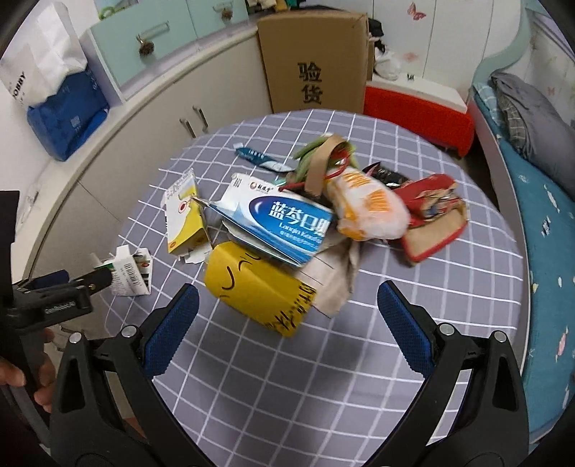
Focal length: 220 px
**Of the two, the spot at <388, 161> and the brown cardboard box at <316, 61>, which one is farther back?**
the brown cardboard box at <316, 61>

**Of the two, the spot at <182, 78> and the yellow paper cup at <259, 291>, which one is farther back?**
the spot at <182, 78>

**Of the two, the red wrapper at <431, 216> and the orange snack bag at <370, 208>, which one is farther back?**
the red wrapper

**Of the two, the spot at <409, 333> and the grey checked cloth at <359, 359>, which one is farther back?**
the grey checked cloth at <359, 359>

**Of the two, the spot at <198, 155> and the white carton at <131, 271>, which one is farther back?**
the spot at <198, 155>

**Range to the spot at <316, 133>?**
0.331 m

